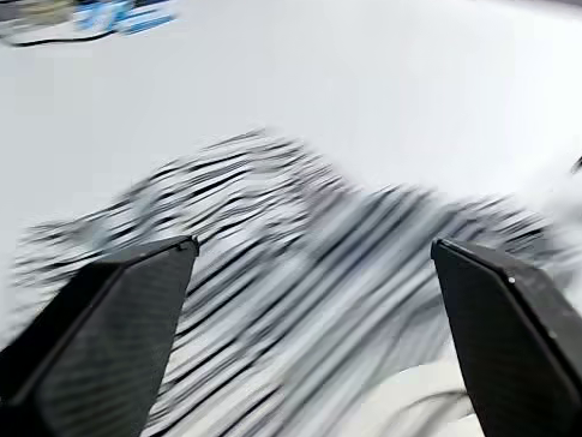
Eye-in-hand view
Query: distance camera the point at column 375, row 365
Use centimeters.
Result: 19.8 cm.
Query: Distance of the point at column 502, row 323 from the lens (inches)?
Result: 2.4 in.
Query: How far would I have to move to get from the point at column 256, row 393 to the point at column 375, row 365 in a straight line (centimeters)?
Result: 6.7 cm.
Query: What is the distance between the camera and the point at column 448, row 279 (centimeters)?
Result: 8.9 cm.
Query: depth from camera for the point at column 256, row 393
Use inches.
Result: 7.6 in.
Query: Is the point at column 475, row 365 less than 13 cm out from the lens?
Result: Yep.
